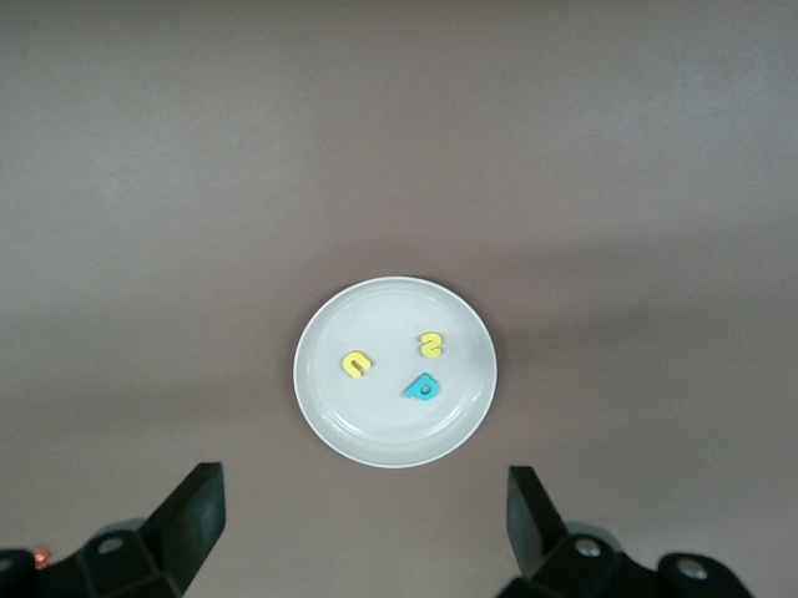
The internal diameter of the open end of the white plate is 0.189 m.
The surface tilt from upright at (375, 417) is 87°.
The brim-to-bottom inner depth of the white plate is 0.017 m.
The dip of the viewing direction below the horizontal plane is 78°.
